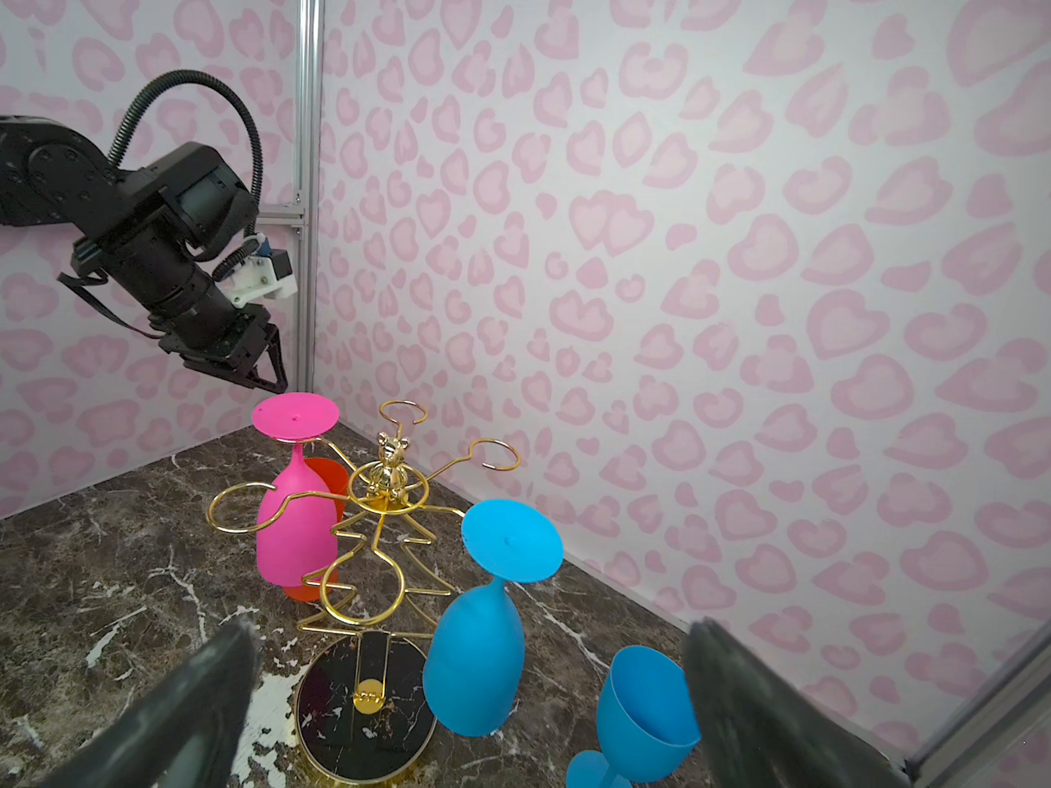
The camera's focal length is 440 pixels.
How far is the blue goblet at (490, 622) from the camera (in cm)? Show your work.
True size: about 18.6 cm
Endpoints: (461, 735), (522, 504)
Apparent size = sqrt((522 - 461)^2 + (735 - 504)^2) = 239 px
Depth = focal length * true size / apparent size = 440 * 18.6 / 239 = 34.2 cm
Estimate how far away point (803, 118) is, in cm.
49.2
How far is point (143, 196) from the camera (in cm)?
33.2
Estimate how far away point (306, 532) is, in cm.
43.9
